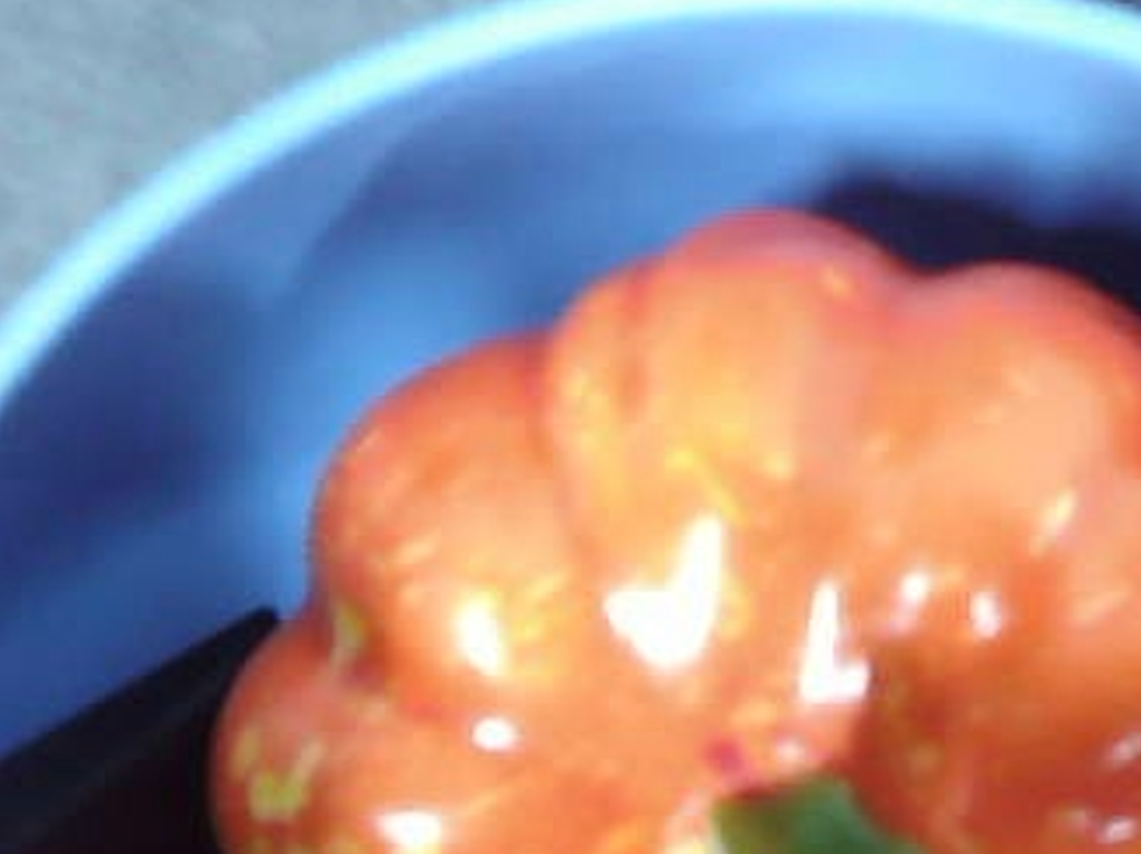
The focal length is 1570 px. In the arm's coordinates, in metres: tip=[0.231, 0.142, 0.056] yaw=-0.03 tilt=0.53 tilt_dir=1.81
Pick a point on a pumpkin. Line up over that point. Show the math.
Pumpkin: pixel (810, 670)
Spot straight below the gripper: (817, 657)
Gap right in the image ≈ 0.004 m
Gap up in the image ≈ 0.002 m
Image right, in the arm's axes = (cos(yaw), sin(yaw)) = (cos(-0.03), sin(-0.03)) = (1.000, -0.030)
Image up, in the arm's axes = (-sin(yaw), cos(yaw)) = (0.030, 1.000)
Move = gap right × image right + gap up × image up = 0.004 × (1.000, -0.030) + 0.002 × (0.030, 1.000) = (0.004, 0.002) m
Goal = tip + move = (0.231, 0.142) + (0.004, 0.002) = (0.235, 0.144) m
Distance to move = √(0.004² + 0.002²) = 0.004 m
Lined up to begin with (within 0.02 m)? 0.004 < 0.02, so yes
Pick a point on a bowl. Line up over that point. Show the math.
Bowl: pixel (78, 463)
Spot straight below the gripper: (817, 657)
Gap right in the image ≈ -0.051 m
Gap up in the image ≈ 0.013 m
Image right, in the arm's axes = (cos(yaw), sin(yaw)) = (cos(-0.03), sin(-0.03)) = (1.000, -0.030)
Image up, in the arm's axes = (-sin(yaw), cos(yaw)) = (0.030, 1.000)
Move = gap right × image right + gap up × image up = -0.051 × (1.000, -0.030) + 0.013 × (0.030, 1.000) = (-0.051, 0.015) m
Goal = tip + move = (0.231, 0.142) + (-0.051, 0.015) = (0.180, 0.157) m
Distance to move = √((-0.051)² + 0.015²) = 0.053 m
Lined up to begin with (within 0.02 m)? 0.053 ≥ 0.02, so no
